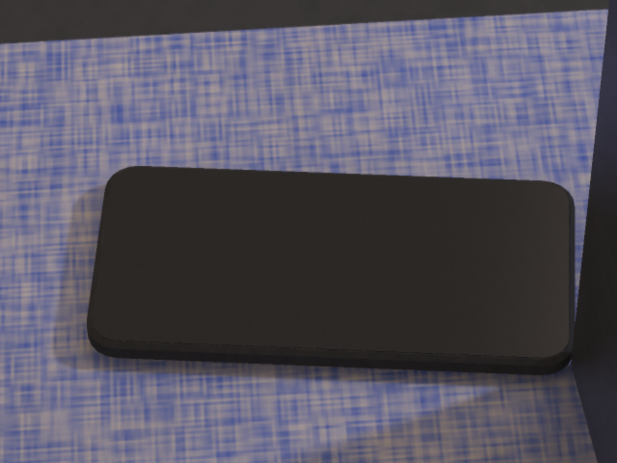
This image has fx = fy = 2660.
Find the depth of the phone seen at column 335, row 270. A rough figure will do. Reply in plain English.
Answer:
Looks like 851 mm.
Does the spot at pixel column 310, row 346 lie beyond 400 mm of the camera?
Answer:
yes
Measure the straight-line distance from the spot at pixel column 316, row 180 to the phone seen at column 335, row 270. A rough figure will do. Reply in plain English.
Answer:
Around 37 mm.
